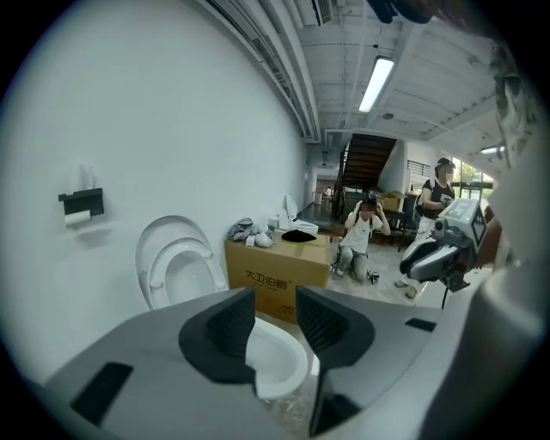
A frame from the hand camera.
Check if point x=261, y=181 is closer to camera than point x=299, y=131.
Yes.
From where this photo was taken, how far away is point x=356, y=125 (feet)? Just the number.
8.3
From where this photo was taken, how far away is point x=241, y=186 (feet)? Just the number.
3.9
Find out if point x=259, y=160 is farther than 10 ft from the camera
No.
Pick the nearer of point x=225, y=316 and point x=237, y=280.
point x=225, y=316
